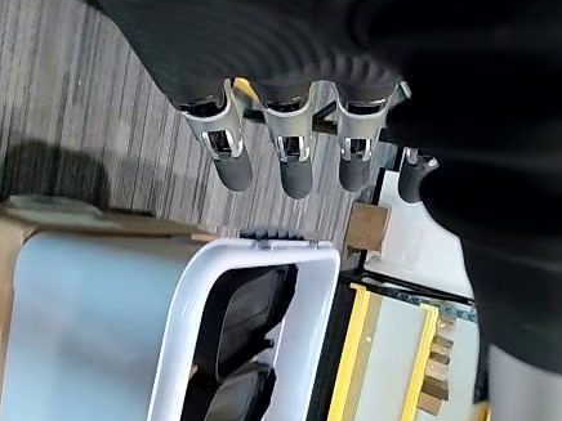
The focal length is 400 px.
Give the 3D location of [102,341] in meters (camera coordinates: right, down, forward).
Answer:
(-0.139, 0.103, 0.318)

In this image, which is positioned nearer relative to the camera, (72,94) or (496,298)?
(496,298)

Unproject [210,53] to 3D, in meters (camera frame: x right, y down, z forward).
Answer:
(-0.014, -0.032, 0.091)

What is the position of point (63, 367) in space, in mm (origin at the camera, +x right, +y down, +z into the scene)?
(-184, 134, 346)

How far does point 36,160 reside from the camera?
1.843 feet

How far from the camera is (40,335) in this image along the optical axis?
374mm

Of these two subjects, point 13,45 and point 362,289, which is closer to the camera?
point 13,45

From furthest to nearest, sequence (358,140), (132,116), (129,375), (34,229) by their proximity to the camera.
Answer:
(132,116) → (34,229) → (129,375) → (358,140)

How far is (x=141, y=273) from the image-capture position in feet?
0.99

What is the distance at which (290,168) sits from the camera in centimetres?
19.0

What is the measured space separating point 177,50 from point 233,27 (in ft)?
0.05

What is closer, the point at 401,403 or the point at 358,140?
the point at 358,140

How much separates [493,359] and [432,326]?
1.43 meters

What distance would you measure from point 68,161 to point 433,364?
1297mm

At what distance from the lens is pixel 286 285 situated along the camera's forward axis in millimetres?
541

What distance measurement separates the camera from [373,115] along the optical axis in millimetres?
147

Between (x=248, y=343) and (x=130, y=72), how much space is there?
0.43m

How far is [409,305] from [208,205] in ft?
3.06

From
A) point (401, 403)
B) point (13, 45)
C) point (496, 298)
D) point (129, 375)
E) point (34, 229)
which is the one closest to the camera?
point (496, 298)

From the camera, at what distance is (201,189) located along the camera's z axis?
0.82 meters

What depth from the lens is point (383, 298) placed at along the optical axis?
1487 millimetres

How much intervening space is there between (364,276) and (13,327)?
1.23 meters

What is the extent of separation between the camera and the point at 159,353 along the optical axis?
0.28 metres
